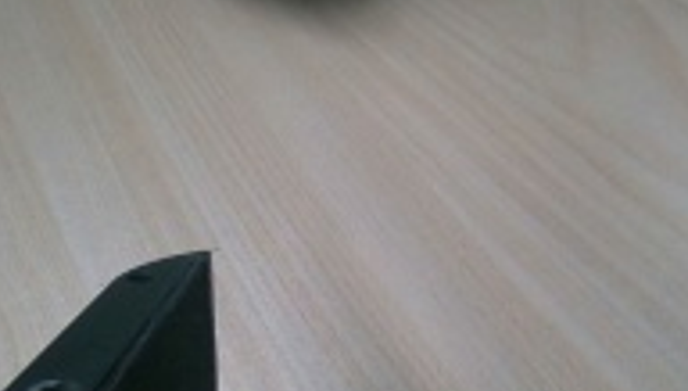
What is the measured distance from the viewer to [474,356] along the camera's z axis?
154 millimetres

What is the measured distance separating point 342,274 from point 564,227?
50 millimetres

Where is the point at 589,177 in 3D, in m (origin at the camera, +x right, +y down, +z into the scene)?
(0.055, -0.004, 0.171)

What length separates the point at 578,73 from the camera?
18.8 centimetres

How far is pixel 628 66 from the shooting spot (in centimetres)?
18.5

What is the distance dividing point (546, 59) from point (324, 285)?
0.079 m

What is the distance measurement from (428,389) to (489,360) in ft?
0.044

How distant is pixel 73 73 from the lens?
232mm

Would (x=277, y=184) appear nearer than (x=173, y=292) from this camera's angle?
No

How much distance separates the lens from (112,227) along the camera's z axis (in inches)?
7.72

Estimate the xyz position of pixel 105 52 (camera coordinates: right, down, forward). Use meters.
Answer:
(-0.069, -0.041, 0.234)

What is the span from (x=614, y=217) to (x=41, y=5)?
0.188 metres

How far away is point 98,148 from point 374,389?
0.105 metres

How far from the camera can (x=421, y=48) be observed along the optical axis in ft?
0.672

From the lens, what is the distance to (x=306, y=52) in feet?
0.703

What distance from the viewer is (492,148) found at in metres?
0.182

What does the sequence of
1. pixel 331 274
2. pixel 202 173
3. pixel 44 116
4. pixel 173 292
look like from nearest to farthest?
pixel 173 292 < pixel 331 274 < pixel 202 173 < pixel 44 116

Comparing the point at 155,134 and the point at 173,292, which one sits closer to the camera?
the point at 173,292

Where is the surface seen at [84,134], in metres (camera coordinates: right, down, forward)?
(-0.070, -0.016, 0.217)

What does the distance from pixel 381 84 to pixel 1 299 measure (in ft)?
0.351

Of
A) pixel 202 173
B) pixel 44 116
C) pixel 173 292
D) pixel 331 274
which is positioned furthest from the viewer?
pixel 44 116

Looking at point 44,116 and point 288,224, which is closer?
point 288,224

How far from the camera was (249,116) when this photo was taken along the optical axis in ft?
0.676
